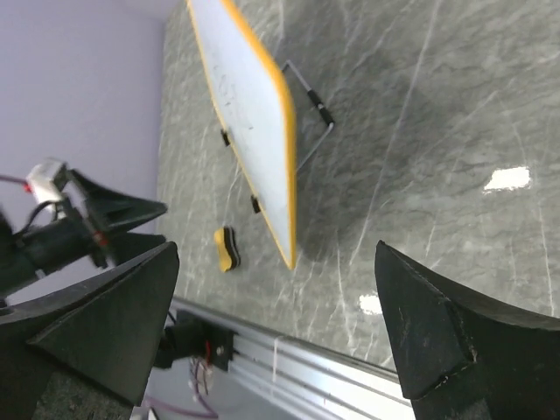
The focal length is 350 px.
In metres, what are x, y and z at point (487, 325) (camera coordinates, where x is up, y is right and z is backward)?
(-0.022, 0.038, -0.065)

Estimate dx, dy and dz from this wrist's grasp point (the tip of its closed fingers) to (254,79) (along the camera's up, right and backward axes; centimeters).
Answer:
(11.5, -1.9, -10.7)

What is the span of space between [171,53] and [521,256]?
0.848 m

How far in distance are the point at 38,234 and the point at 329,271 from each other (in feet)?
1.131

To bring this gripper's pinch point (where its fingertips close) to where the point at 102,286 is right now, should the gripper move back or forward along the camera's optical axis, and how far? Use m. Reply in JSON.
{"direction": "back", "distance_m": 0.055}

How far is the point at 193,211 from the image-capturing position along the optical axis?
27.70 inches

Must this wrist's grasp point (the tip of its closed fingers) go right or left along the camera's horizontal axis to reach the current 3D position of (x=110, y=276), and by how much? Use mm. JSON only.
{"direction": "left", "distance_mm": 48}

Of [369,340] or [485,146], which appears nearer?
[485,146]

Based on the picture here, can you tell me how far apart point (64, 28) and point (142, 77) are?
0.184m

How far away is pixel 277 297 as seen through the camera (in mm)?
494

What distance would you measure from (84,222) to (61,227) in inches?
1.15

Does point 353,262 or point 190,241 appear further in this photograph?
point 190,241

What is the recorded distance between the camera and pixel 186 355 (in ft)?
1.982

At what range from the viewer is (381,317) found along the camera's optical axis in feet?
1.200

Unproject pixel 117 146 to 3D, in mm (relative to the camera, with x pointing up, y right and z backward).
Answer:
(150, -411, -829)

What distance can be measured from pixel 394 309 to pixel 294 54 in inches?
17.90

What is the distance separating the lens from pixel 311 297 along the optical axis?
0.444m

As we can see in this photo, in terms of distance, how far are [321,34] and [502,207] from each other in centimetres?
31.8

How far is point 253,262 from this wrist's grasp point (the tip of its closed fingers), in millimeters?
400

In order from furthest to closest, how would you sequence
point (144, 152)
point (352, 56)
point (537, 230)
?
point (144, 152)
point (352, 56)
point (537, 230)

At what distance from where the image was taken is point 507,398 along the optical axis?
0.204 feet

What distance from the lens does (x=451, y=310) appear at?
0.258ft

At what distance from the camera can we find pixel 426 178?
1.104 ft

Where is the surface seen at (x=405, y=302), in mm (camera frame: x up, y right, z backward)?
(-30, 38, -109)

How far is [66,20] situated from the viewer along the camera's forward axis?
76.8cm

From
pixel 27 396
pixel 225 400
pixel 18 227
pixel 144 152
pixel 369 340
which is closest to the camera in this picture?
pixel 27 396
